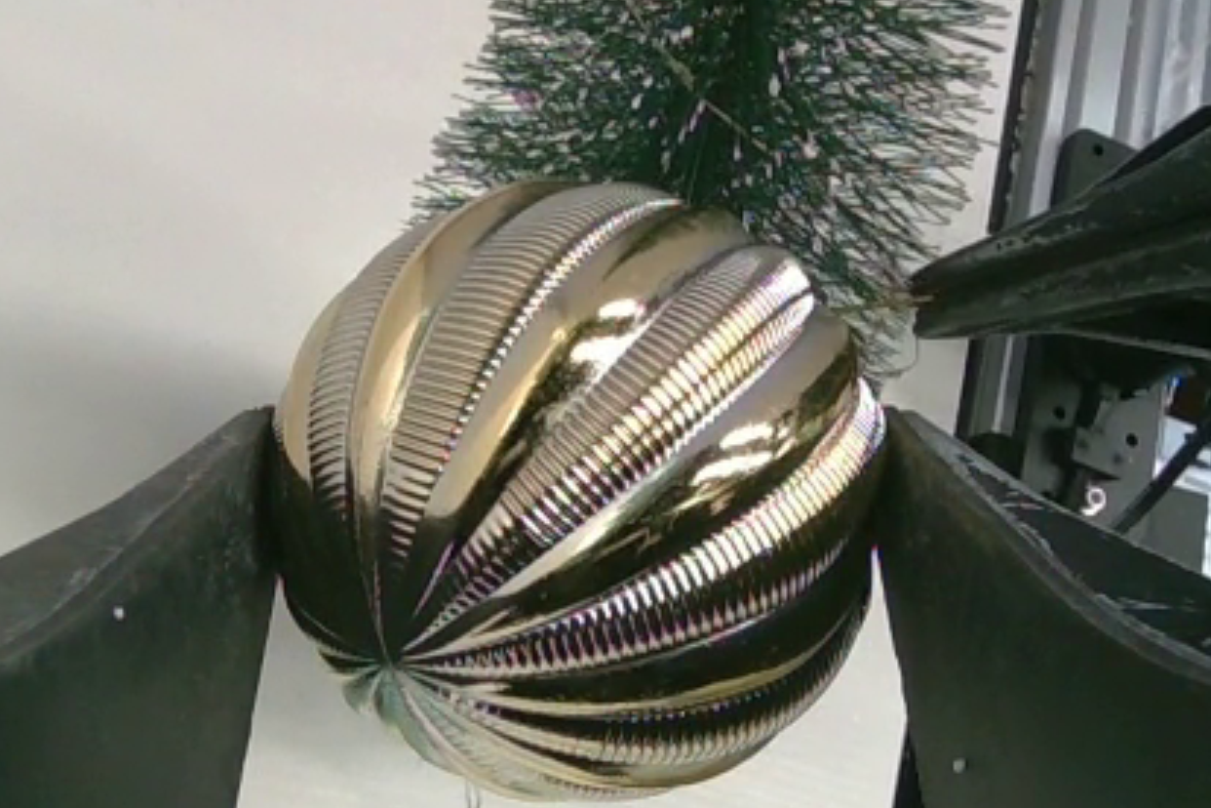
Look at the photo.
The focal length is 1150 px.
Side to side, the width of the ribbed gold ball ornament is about 0.068 m.
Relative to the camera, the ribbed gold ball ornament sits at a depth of 0.117 m.
